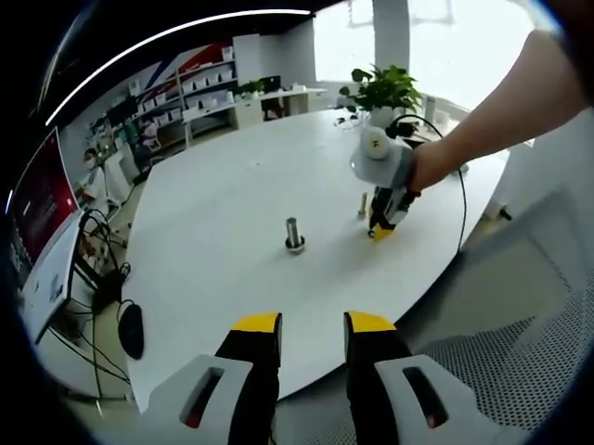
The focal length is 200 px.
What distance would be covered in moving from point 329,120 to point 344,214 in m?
0.831

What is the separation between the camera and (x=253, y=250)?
0.360m

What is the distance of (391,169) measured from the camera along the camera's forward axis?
0.231 meters

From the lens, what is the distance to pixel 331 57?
284.6cm

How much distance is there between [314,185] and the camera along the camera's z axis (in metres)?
0.505

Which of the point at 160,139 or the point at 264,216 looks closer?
the point at 264,216

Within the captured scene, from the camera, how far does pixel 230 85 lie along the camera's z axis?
12.317 feet

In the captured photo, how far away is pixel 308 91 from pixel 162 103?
3703mm

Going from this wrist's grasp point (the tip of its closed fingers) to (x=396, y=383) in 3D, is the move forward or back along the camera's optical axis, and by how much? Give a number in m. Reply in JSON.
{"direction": "back", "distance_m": 0.079}

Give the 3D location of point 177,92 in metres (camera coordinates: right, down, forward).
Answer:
(-3.233, -3.301, 3.168)

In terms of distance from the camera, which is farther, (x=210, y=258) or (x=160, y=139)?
(x=160, y=139)

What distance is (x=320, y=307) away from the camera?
274 mm

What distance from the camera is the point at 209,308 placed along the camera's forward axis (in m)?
0.274

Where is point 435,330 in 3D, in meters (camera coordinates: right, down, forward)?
(0.192, 0.158, 0.221)

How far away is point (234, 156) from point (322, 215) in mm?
512

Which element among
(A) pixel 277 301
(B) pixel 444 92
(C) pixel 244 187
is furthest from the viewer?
(B) pixel 444 92

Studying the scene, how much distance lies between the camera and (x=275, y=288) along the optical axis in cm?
30.1

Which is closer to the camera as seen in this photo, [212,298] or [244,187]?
[212,298]

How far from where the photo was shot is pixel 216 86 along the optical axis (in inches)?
141.73

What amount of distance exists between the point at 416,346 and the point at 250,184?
0.538 meters

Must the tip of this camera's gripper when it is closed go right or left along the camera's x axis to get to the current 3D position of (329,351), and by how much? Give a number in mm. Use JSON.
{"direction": "right", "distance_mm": 31}

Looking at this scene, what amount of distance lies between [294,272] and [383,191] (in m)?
0.205

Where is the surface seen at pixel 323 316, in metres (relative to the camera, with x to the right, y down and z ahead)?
(0.021, 0.131, 0.264)

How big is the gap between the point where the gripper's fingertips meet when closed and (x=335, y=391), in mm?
178

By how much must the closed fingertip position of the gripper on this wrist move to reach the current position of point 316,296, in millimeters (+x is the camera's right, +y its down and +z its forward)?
(15, 57, 164)

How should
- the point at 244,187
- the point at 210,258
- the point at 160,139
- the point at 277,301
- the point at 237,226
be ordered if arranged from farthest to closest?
the point at 160,139
the point at 244,187
the point at 237,226
the point at 210,258
the point at 277,301

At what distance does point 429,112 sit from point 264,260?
1.224m
